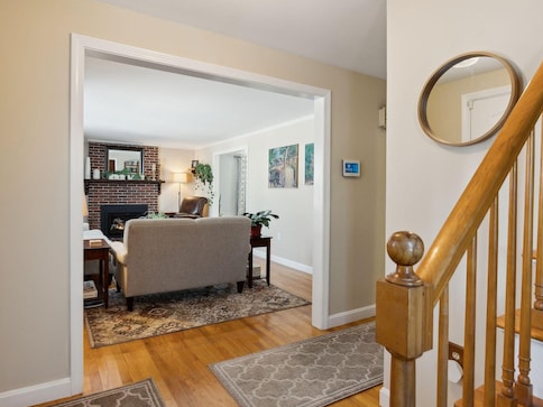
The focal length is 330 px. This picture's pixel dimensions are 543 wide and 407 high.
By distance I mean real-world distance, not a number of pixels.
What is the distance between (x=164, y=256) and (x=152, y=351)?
38.0 inches

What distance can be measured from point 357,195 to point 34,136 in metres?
2.43

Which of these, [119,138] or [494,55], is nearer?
[494,55]

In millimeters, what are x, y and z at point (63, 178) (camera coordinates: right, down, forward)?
(-1163, -138, 1795)

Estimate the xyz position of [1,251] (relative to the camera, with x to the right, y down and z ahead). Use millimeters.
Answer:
(-1399, 250, 1652)

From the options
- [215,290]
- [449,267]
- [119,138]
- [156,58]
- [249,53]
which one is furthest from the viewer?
[119,138]

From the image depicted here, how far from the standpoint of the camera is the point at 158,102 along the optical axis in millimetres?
4084

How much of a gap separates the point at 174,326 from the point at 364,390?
1551 mm

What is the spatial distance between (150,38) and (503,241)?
2150 mm

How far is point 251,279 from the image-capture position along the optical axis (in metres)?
3.98

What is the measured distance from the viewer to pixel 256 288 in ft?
13.0

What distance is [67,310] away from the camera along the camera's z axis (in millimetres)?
1822

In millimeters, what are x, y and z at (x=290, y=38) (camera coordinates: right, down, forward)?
(125, -1162, 2350)

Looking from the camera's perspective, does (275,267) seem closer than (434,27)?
No

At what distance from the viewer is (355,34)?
2.31m

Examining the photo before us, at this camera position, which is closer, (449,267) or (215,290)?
(449,267)

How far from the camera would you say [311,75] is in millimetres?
2717

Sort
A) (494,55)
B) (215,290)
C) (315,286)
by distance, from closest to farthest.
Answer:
(494,55) < (315,286) < (215,290)

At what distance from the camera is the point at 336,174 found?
288 centimetres

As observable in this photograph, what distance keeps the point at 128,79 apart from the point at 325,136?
2047 millimetres

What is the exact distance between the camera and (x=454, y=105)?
158 cm

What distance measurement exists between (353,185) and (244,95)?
1741 mm

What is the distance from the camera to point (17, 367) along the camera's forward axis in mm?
1700
